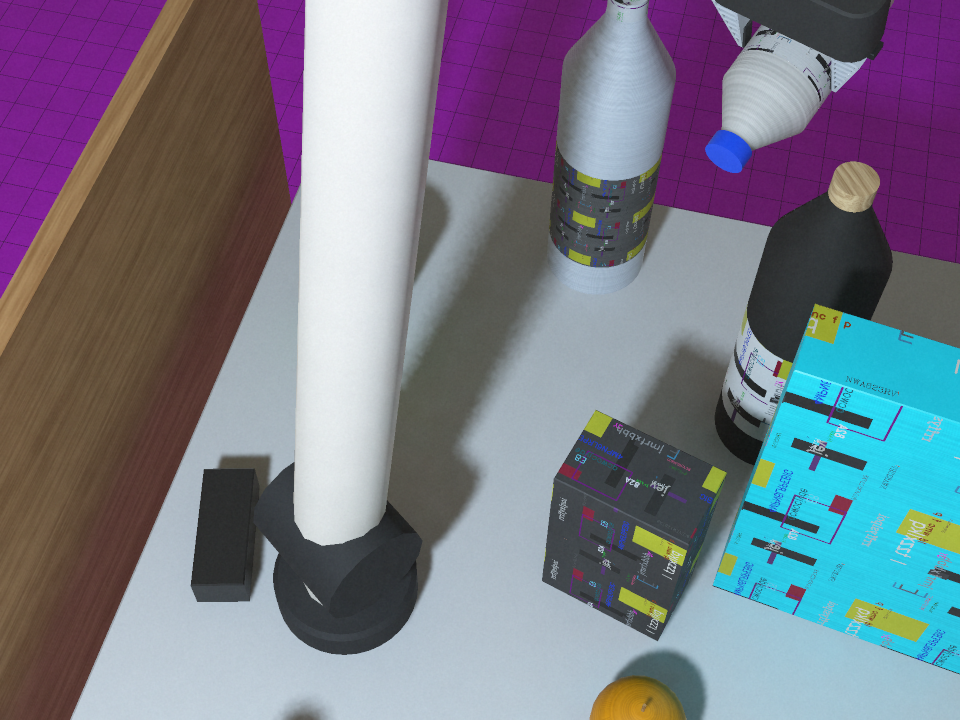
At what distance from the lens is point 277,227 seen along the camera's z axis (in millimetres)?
1389

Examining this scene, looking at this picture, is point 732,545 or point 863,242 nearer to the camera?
point 863,242

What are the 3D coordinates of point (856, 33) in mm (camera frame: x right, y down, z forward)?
(236, -205, 837)

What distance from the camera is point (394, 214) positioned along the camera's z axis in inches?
26.34

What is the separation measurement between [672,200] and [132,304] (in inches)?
55.01

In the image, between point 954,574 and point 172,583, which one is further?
point 172,583

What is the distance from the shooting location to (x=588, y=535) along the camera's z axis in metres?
0.943

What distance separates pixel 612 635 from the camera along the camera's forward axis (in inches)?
40.23

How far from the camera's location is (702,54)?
2.489 metres

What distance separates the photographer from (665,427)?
3.689ft

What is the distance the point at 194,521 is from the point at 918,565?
553mm

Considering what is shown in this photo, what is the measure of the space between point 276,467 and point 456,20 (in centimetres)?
161.5

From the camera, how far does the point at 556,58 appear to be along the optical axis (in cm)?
248.0

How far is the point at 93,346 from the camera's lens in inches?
39.34

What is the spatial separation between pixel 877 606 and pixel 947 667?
0.088 m

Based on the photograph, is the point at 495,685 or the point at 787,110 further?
the point at 495,685

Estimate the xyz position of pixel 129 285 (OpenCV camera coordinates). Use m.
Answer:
(-0.274, -0.058, 1.041)
